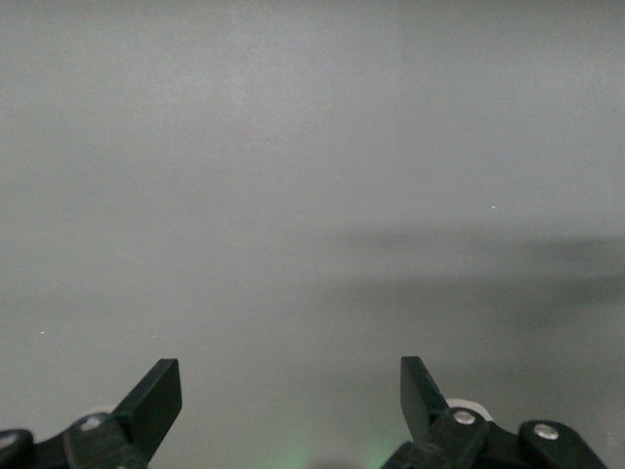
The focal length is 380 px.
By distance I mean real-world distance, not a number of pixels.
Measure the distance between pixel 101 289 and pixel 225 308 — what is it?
0.640 ft

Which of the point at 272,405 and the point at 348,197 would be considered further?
the point at 272,405

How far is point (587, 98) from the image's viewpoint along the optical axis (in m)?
0.48

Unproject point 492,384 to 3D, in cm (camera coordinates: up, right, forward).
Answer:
(-23.0, 28.0, 59.3)

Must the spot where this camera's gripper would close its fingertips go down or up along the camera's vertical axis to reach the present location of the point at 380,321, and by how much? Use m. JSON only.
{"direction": "down", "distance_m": 0.064}

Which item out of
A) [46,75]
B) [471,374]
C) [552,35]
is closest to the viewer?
[552,35]

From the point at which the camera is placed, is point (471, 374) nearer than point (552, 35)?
No

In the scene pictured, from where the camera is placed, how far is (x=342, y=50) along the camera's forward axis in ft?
1.58

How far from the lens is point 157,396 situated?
0.13m

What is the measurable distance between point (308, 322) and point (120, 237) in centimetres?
30.8

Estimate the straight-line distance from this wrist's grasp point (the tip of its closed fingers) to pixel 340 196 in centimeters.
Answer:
38.8

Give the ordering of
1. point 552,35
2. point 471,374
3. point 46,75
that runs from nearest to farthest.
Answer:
point 552,35 < point 46,75 < point 471,374

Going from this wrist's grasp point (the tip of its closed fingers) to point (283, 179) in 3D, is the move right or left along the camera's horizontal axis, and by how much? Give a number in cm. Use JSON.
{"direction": "left", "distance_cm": 3.4}

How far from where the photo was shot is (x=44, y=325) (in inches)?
23.68

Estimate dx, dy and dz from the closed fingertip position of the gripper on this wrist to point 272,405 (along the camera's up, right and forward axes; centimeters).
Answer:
(-21.1, -6.0, 45.6)

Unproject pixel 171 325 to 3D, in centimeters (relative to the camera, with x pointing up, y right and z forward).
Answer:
(-13.7, -22.6, 59.2)

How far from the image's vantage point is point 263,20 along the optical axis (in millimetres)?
478

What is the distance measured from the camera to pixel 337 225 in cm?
54.1

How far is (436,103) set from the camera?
49.4 centimetres

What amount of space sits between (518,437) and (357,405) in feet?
1.82

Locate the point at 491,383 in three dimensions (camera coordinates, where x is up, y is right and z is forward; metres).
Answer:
(-0.228, 0.278, 0.593)

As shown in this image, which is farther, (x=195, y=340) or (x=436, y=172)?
(x=195, y=340)

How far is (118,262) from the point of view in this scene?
0.57 metres

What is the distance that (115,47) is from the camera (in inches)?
19.44

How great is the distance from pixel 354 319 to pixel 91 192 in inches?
16.90

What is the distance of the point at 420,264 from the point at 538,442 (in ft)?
1.53

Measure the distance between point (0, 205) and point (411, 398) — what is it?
66.1cm
